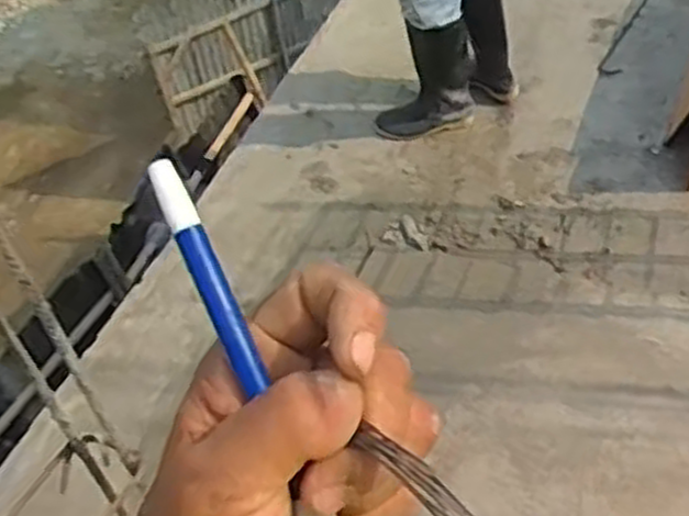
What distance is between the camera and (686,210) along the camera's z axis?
2.046 meters

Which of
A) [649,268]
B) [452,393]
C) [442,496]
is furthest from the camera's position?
[649,268]

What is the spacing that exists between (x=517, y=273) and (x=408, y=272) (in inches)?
9.92

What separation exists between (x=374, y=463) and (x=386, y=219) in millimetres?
1965

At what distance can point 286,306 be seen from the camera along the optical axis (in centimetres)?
27.1

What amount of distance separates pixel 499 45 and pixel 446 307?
0.815 meters

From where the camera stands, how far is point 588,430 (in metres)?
1.652

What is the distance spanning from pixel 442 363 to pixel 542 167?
2.312 feet

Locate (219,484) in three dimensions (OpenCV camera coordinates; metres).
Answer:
(-0.033, 0.061, 0.243)

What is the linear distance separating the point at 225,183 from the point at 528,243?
3.078ft

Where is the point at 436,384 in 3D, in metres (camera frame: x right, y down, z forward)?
(0.186, 0.253, 1.748)

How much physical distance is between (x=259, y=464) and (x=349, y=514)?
42mm

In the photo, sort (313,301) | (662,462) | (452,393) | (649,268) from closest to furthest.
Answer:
(313,301) → (662,462) → (452,393) → (649,268)

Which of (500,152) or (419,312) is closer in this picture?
(419,312)

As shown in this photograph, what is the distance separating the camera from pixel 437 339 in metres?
1.851

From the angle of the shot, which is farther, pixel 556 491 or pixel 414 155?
pixel 414 155

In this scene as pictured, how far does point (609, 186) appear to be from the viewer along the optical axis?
215.4cm

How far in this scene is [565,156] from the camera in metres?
2.245

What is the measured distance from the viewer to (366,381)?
254 mm

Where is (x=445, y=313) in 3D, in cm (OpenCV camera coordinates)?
(22.4, 12.2, 191.8)

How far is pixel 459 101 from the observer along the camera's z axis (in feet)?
7.782

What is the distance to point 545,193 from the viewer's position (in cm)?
218.0
